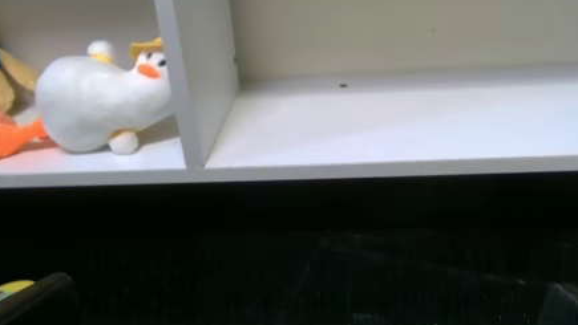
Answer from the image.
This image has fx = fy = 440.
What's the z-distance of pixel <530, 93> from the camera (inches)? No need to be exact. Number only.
16
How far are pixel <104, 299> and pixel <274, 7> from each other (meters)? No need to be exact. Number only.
0.32
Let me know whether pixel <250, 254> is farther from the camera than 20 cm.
yes
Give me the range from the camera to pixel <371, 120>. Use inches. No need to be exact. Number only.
15
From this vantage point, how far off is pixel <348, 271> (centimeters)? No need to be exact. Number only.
34
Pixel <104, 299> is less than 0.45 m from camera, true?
yes
